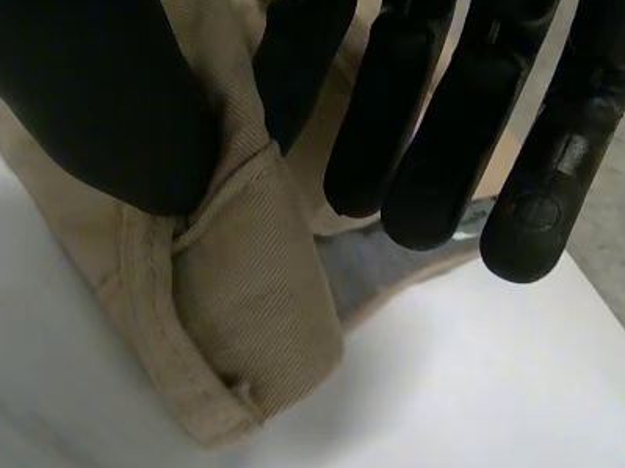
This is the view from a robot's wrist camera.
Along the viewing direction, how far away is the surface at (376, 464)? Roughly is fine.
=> Around 16 centimeters
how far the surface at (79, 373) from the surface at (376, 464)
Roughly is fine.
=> Around 8 centimeters
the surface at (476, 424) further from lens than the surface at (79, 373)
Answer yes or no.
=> Yes
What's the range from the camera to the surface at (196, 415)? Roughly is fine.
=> Around 12 centimeters
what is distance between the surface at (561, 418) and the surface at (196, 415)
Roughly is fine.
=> Around 20 centimeters
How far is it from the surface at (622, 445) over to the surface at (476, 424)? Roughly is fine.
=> Around 15 centimeters
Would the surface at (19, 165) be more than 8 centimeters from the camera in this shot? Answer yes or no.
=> Yes
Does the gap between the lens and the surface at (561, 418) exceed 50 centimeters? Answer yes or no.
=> No
